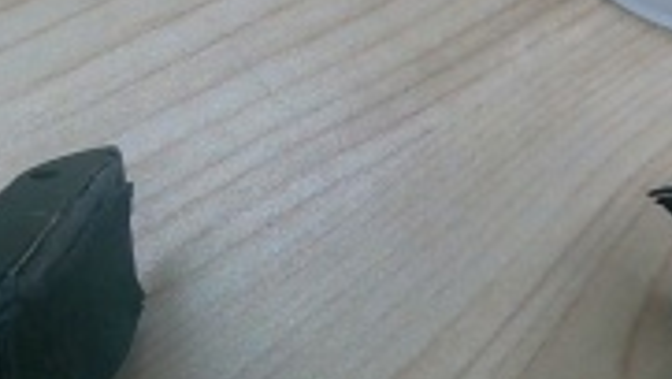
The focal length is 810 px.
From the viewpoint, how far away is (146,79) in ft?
0.40

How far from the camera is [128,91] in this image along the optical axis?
122 mm

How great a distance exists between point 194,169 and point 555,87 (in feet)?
0.18

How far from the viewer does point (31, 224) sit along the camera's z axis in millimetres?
77

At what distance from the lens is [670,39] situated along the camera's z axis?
12.6 cm

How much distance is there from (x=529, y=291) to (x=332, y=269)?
0.088 feet

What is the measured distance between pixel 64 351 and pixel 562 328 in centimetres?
6.3

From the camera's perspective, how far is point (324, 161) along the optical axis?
11.6 cm

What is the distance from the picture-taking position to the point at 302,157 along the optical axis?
0.383 ft

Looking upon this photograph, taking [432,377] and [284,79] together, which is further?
[284,79]

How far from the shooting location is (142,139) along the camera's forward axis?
0.388ft

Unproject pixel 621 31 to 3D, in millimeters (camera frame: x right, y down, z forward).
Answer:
(45, -25, 127)

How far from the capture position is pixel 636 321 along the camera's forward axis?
0.11 meters

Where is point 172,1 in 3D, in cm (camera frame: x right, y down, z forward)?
(-2.6, -2.9, 12.9)

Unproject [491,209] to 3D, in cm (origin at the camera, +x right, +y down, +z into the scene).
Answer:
(2.2, 0.3, 11.3)

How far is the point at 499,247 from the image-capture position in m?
0.11

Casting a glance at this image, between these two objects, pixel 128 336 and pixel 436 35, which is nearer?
pixel 128 336

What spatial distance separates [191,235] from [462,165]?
1.56 inches

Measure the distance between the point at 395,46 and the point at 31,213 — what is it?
65 mm
